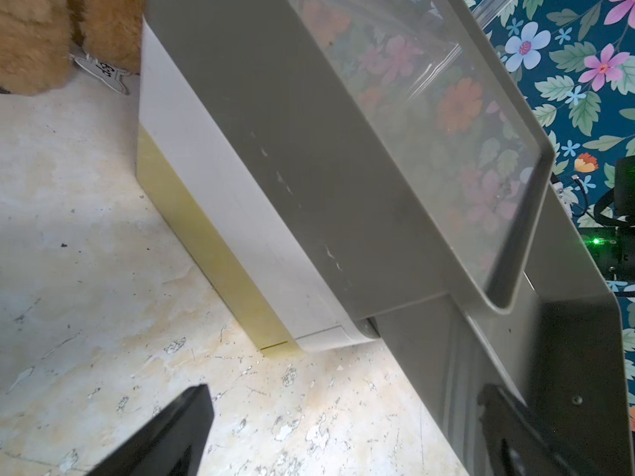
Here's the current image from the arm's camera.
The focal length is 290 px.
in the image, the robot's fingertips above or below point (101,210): below
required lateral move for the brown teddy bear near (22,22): left
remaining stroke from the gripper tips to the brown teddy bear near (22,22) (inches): 6
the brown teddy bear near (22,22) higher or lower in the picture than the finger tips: higher
